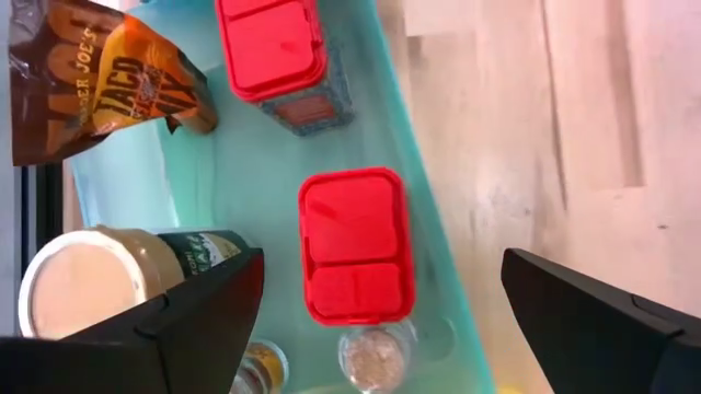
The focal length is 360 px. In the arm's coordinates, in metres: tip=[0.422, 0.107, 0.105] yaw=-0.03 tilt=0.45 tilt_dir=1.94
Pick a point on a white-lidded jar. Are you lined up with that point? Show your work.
White-lidded jar: pixel (81, 296)
Going straight down, the gripper lands at: (395, 252)
Offset right in the image ≈ -0.117 m
Offset up in the image ≈ -0.016 m
Image right, in the arm's axes = (cos(yaw), sin(yaw)) = (cos(-0.03), sin(-0.03)) = (1.000, -0.030)
Image up, in the arm's axes = (-sin(yaw), cos(yaw)) = (0.030, 1.000)
Move = offset right × image right + offset up × image up = -0.117 × (1.000, -0.030) + (-0.016) × (0.030, 1.000) = (-0.117, -0.012) m
Target = tip + move = (0.422, 0.107) + (-0.117, -0.012) = (0.305, 0.095) m
Distance to move = √((-0.117)² + (-0.012)²) = 0.118 m
Lined up (within 0.02 m)? 0.118 ≥ 0.02, so no
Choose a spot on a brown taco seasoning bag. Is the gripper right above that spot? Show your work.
Brown taco seasoning bag: pixel (99, 71)
Going straight down, the gripper lands at: (395, 252)
Offset right in the image ≈ -0.161 m
Offset up in the image ≈ 0.095 m
Image right, in the arm's axes = (cos(yaw), sin(yaw)) = (cos(-0.03), sin(-0.03)) = (1.000, -0.030)
Image up, in the arm's axes = (-sin(yaw), cos(yaw)) = (0.030, 1.000)
Move = offset right × image right + offset up × image up = -0.161 × (1.000, -0.030) + 0.095 × (0.030, 1.000) = (-0.158, 0.100) m
Target = tip + move = (0.422, 0.107) + (-0.158, 0.100) = (0.264, 0.207) m
Distance to move = √((-0.158)² + 0.100²) = 0.187 m
Lined up (within 0.02 m)? 0.187 ≥ 0.02, so no
